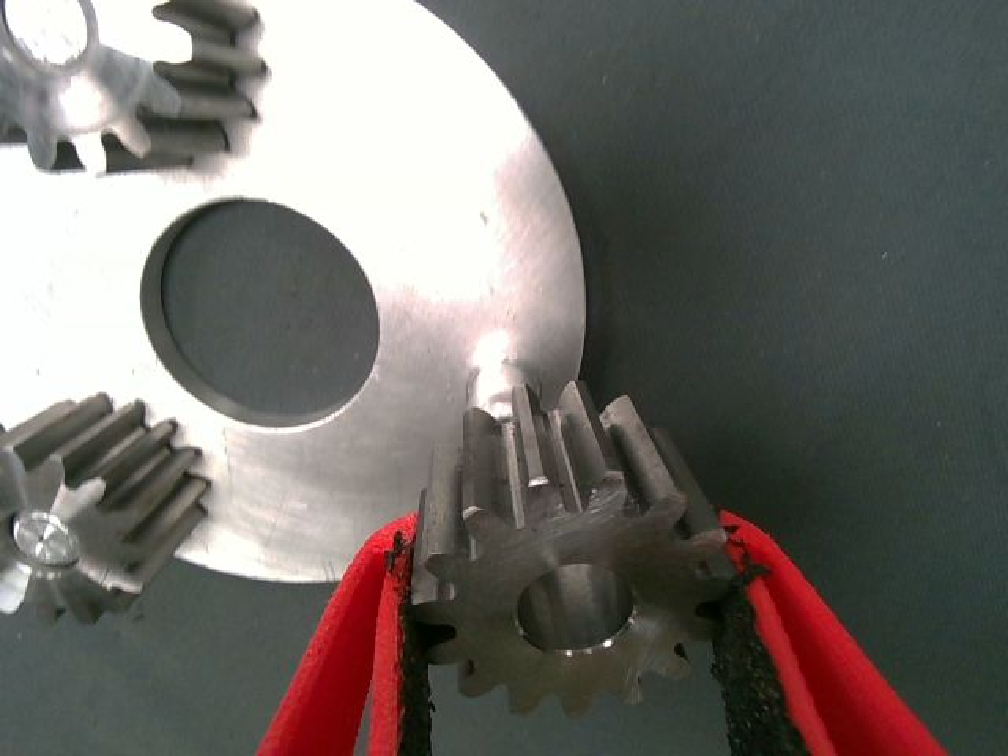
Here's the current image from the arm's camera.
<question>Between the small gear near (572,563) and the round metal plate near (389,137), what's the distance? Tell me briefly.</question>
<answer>3.4 in</answer>
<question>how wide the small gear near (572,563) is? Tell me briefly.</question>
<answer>roughly 1.6 in</answer>
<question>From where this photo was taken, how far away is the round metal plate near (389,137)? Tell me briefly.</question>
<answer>4.7 in or so.</answer>
